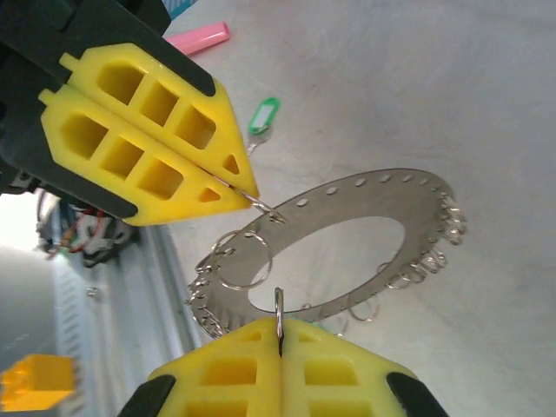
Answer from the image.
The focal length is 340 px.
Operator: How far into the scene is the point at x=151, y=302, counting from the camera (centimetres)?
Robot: 30.8 centimetres
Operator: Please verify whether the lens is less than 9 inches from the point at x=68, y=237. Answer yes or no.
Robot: no
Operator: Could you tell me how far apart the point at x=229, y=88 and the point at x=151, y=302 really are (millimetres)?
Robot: 254 millimetres
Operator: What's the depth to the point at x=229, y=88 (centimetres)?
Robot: 40.3 centimetres
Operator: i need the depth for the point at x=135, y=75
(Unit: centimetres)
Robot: 9.7 centimetres
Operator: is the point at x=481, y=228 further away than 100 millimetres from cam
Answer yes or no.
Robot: yes
